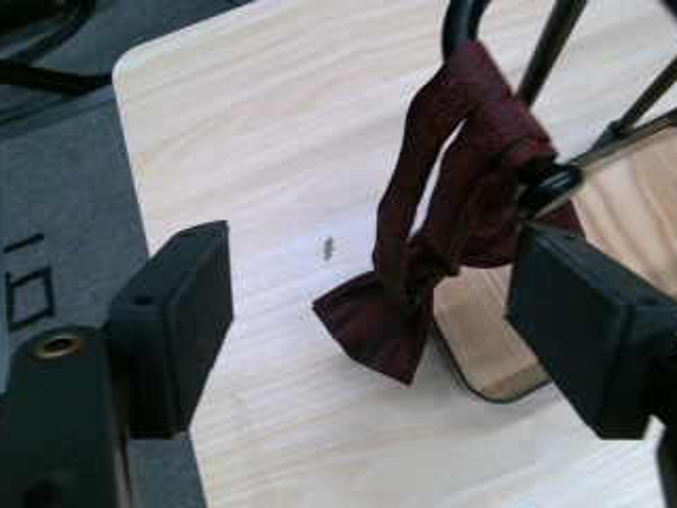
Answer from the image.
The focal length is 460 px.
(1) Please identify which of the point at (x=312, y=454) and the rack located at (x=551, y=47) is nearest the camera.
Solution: The rack located at (x=551, y=47).
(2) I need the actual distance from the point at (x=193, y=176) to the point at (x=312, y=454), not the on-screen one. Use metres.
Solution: 0.198 metres.
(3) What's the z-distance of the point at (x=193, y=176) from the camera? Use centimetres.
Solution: 32.1 centimetres.
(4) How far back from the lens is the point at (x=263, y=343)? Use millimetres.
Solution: 275 millimetres.
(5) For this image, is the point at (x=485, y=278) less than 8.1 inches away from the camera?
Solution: No.
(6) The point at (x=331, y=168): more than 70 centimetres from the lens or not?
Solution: No.
